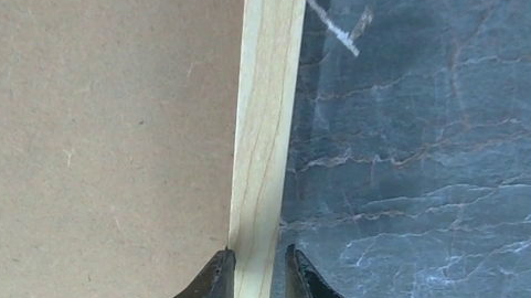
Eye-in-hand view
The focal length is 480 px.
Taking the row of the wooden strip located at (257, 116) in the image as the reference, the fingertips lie below it.
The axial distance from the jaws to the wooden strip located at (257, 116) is 2.2 centimeters.
